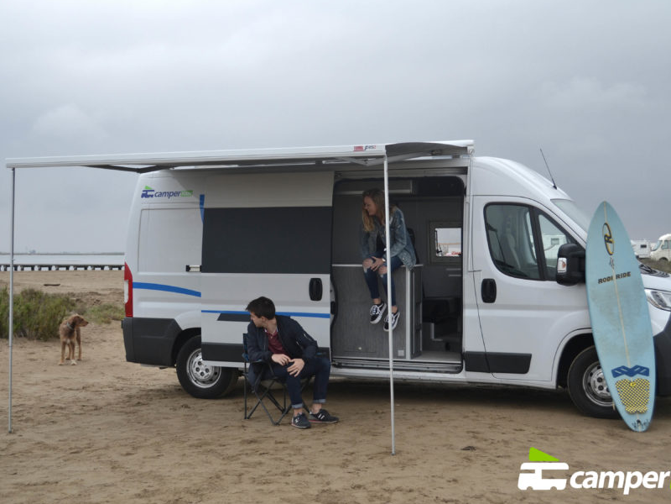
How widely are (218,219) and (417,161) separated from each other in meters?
2.23

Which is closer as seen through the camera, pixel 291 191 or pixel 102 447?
pixel 102 447

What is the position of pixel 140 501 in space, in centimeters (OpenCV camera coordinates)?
(-129, 165, 523)

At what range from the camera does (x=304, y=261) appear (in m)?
8.19

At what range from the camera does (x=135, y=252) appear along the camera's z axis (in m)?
8.92

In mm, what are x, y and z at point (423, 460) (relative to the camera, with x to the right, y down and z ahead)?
(687, 1619, 6177)

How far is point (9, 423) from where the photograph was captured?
24.4ft

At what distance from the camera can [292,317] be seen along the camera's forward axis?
27.0 ft

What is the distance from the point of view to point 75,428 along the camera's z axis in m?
7.66

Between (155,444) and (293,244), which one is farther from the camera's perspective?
(293,244)

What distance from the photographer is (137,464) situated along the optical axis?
20.5ft

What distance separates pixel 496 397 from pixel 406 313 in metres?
1.47

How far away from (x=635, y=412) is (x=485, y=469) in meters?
1.96

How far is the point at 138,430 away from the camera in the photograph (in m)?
7.51

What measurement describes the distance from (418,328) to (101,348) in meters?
7.86

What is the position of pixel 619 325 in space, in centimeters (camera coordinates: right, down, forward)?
(256, 66, 718)

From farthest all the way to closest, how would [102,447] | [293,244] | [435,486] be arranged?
[293,244], [102,447], [435,486]

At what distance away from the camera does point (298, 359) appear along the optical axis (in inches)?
288

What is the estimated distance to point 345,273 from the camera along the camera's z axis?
8905 millimetres

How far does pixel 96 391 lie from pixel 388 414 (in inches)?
160

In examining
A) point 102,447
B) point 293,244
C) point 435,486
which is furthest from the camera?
point 293,244

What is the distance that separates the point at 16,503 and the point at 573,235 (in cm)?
535
